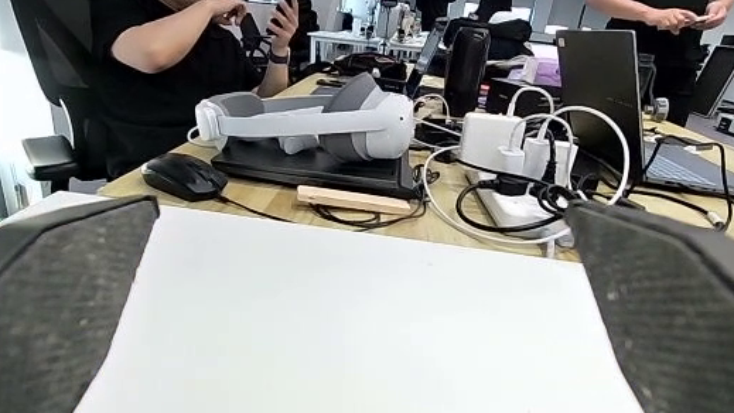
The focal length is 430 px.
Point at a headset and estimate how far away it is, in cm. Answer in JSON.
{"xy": [362, 123], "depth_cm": 53.0}
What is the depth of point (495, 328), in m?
0.326
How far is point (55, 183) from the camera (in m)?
0.832
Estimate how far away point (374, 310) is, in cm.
33.4
